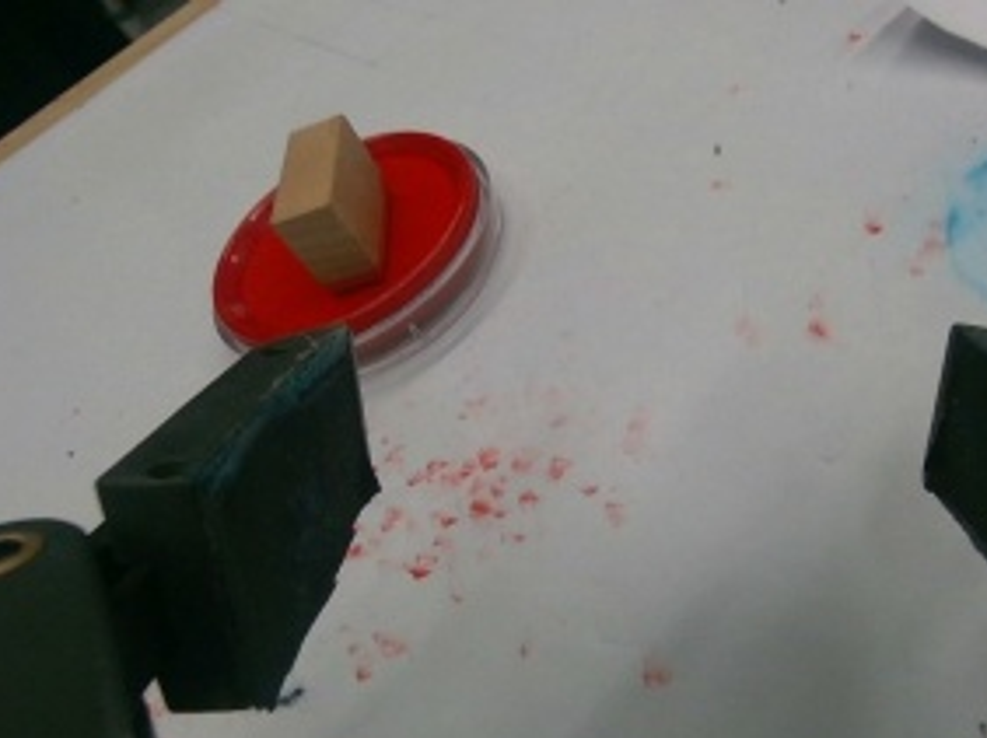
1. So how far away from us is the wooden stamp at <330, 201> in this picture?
The depth of the wooden stamp at <330, 201> is 16.4 centimeters.
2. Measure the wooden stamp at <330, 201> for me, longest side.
In the real world, the longest dimension of the wooden stamp at <330, 201> is about 4.0 centimeters.
